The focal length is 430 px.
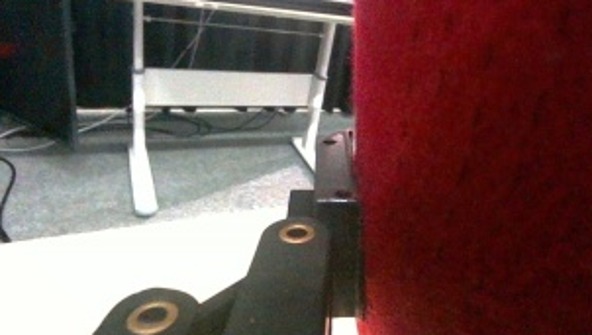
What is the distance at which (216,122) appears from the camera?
200.8 centimetres

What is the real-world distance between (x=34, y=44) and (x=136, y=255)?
48.76 inches

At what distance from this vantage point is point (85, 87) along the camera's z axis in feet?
5.78

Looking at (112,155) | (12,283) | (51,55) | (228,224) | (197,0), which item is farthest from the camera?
(112,155)

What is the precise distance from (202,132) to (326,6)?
98.2 cm

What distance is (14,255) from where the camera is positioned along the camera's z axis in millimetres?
426

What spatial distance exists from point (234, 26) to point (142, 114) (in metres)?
0.50

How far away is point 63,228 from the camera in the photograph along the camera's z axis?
1.27 meters

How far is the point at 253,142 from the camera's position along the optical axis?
6.236 feet

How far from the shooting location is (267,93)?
1703 millimetres

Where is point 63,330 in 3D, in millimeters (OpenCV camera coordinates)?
(-190, 133, 365)

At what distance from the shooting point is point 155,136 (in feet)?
5.91

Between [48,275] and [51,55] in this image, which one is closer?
[48,275]

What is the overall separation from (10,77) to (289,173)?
1036mm

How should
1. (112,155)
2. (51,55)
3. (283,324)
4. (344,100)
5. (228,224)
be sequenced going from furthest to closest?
(344,100), (112,155), (51,55), (228,224), (283,324)

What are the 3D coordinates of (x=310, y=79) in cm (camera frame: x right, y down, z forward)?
(6.3, -36.5, 174.0)

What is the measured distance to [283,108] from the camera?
2.20 m

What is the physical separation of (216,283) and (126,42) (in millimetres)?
1541

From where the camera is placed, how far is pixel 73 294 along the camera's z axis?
15.60 inches

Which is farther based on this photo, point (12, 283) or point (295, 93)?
point (295, 93)

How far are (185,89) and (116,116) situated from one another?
48.0 centimetres

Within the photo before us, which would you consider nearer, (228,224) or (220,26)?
(228,224)

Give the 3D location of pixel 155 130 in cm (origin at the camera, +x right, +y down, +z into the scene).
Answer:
(-59.2, -16.1, 184.4)
